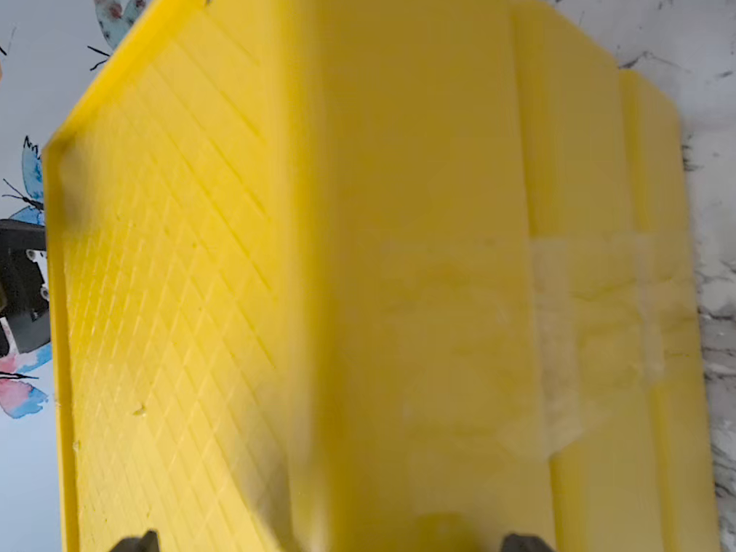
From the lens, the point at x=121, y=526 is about 14 centimeters away.
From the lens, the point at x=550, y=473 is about 11 centimeters away.
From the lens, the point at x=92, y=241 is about 16 centimeters away.
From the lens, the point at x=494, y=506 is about 9 centimeters away.
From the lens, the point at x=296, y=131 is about 7 centimeters away.
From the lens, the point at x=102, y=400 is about 15 centimeters away.
